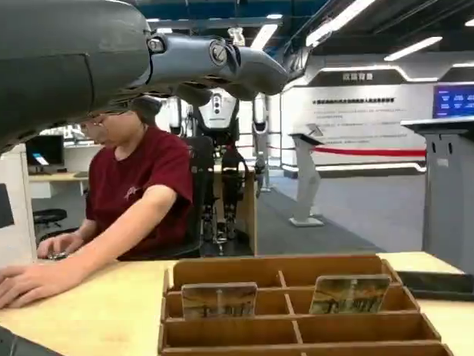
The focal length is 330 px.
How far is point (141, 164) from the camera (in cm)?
81.2
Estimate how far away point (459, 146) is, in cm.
119.9
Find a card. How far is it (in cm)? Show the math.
Location: (347, 294)
Edge pixels: (313, 295), (384, 293)
Apparent size = sqrt((384 - 313)**2 + (295 - 293)**2) = 71 px
Real size ~ 5.1 cm
Depth = focal length * real size / apparent size = 330 * 5.1 / 71 = 23.7 cm
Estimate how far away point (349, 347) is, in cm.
21.8
